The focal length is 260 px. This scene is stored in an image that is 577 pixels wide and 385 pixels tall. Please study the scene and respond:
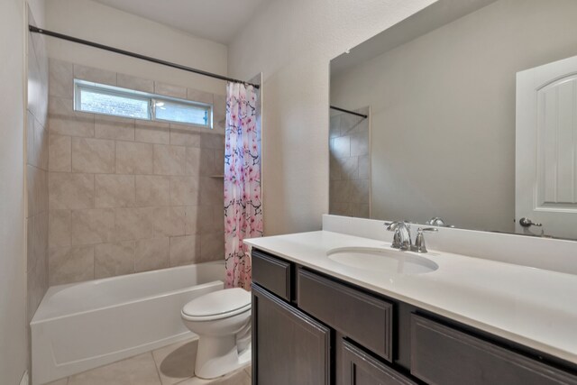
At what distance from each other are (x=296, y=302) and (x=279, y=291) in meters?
0.09

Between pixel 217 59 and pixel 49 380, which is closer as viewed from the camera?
pixel 49 380

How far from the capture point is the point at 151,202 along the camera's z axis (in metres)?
2.48

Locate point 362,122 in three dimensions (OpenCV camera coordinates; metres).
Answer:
(0.43, -0.40, 1.46)

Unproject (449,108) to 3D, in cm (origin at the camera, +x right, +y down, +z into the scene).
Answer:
(69, -36, 110)

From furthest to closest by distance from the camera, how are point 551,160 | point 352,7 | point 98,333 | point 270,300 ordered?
point 98,333 > point 352,7 > point 270,300 > point 551,160

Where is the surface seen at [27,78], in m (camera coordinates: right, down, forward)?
(-1.48, -0.64, 1.45)

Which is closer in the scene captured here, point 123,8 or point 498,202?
point 498,202

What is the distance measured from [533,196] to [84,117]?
117 inches

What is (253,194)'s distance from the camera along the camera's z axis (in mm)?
2268

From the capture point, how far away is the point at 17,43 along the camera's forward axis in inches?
52.1

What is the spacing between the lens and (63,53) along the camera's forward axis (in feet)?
6.91

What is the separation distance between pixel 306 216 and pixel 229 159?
0.89 m

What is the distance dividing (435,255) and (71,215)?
264cm

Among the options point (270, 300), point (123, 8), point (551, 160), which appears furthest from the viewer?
point (123, 8)

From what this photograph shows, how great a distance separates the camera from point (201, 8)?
7.43 feet

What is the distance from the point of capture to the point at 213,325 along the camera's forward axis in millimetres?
1541

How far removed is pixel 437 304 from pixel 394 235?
0.60m

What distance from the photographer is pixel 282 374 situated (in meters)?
1.08

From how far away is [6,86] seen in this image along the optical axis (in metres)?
1.17

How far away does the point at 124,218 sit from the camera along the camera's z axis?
92.8 inches

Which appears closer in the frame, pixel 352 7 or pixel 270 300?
pixel 270 300

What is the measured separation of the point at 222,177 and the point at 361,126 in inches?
69.4
